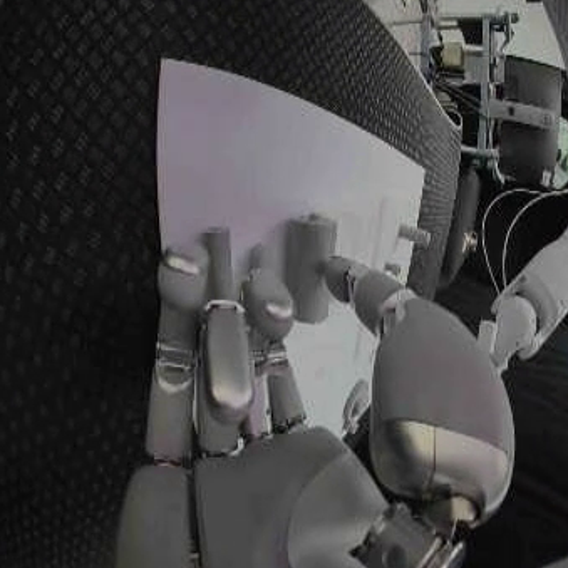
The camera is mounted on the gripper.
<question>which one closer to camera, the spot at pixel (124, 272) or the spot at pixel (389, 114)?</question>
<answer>The spot at pixel (124, 272)</answer>
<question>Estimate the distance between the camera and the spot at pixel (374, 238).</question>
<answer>24.1 cm</answer>
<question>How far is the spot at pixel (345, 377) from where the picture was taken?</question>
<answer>29.2 cm</answer>
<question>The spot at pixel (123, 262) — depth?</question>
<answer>10.1 cm</answer>
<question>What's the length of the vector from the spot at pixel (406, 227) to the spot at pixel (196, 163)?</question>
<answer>25.6 cm</answer>
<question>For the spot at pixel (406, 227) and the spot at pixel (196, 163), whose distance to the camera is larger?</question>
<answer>The spot at pixel (406, 227)</answer>
